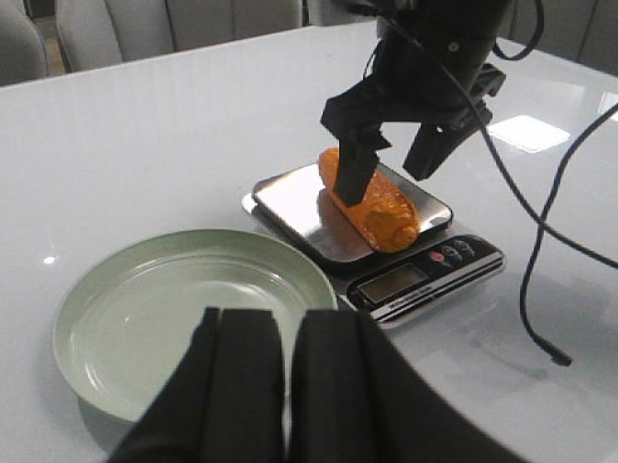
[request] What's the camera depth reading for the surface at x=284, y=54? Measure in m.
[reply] 0.954 meters.
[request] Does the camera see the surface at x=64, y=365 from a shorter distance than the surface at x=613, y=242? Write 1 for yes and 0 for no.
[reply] 1
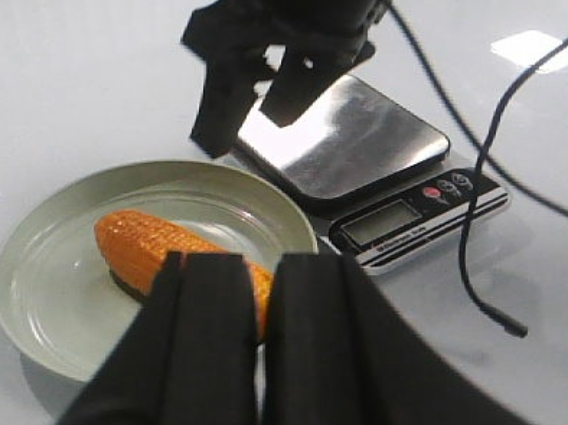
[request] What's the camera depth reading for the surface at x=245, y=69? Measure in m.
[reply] 0.342 meters.
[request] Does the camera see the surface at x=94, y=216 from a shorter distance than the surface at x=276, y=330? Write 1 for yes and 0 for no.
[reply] 0
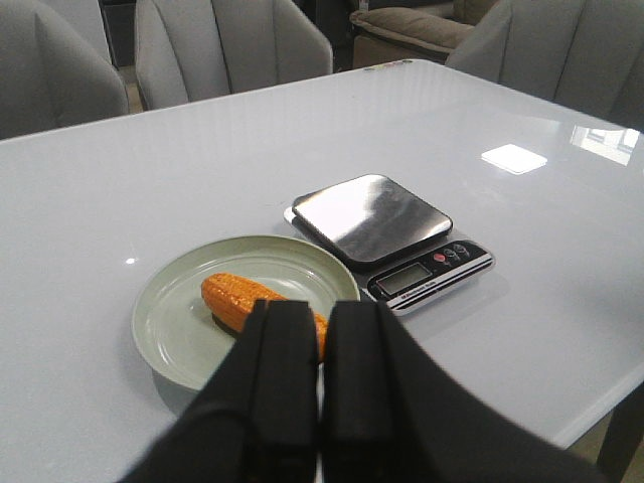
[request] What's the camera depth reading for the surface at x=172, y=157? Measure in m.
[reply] 0.740 meters.
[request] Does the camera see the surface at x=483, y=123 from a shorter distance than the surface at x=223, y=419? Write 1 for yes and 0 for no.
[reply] 0
